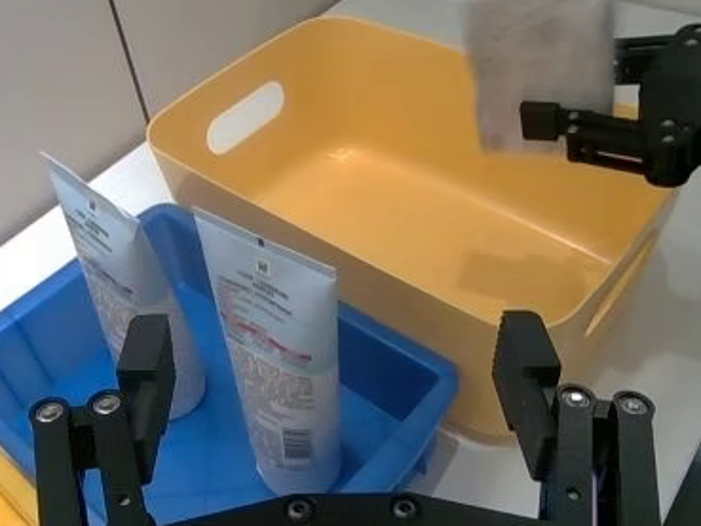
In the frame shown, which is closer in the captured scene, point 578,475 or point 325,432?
point 578,475

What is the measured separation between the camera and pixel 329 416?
36.3 cm

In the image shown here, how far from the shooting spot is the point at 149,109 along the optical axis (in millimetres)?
649

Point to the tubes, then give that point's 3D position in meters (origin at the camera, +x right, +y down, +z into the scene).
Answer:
(274,350), at (-0.034, 0.039, 0.331)

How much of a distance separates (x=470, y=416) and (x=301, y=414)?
0.377 feet

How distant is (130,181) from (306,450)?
337 millimetres

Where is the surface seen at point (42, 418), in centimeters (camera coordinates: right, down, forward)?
(-6.4, 3.2, 15.1)

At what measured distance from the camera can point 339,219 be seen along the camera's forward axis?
56.1 centimetres

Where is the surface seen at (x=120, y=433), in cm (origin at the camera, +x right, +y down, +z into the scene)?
(-4.7, 3.5, 14.9)

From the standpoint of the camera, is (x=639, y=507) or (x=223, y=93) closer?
(x=639, y=507)

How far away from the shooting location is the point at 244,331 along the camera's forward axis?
1.103 ft

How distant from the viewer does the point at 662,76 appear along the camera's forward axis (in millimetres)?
331

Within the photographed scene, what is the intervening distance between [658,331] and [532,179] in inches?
5.03

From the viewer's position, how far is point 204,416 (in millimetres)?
450

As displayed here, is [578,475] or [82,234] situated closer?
[578,475]

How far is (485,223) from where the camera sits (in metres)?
0.552

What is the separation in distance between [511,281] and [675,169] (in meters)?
0.204

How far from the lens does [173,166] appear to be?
438 millimetres
